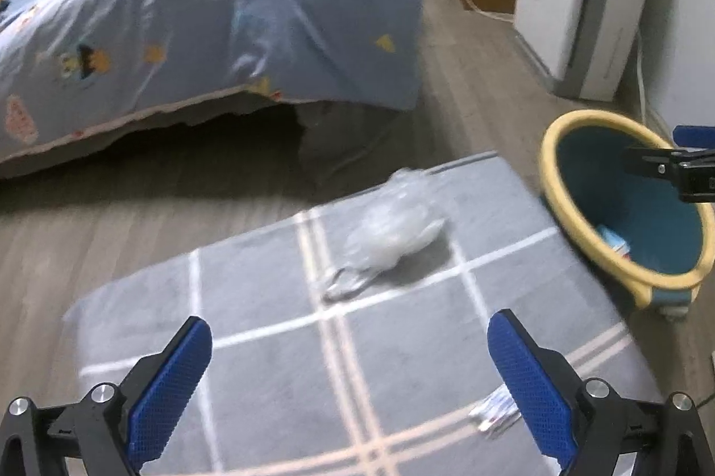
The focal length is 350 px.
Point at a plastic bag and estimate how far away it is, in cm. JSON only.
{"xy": [406, 218], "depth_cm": 28.2}
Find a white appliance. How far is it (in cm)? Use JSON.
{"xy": [560, 0], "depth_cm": 64.2}
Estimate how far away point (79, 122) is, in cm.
58.8
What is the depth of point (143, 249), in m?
0.627
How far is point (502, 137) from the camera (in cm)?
72.2
